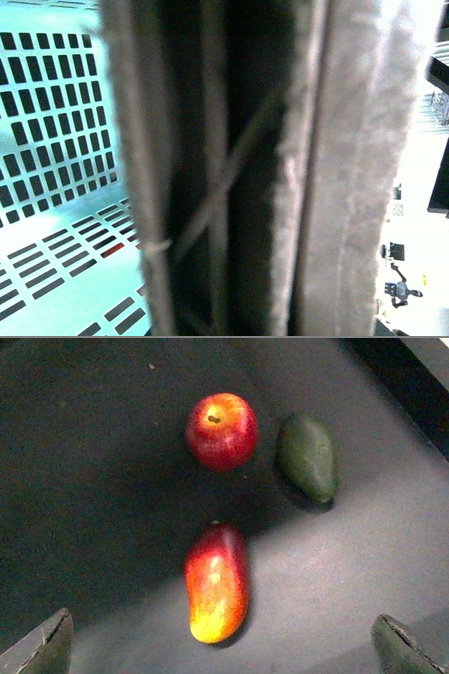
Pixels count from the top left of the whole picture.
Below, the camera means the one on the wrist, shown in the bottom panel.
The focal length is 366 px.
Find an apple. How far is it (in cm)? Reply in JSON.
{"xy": [222, 430], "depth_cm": 37.3}
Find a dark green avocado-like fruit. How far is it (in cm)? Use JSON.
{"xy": [306, 456], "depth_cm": 36.2}
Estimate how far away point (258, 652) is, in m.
0.365
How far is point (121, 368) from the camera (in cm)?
52.5
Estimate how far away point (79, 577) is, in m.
0.447
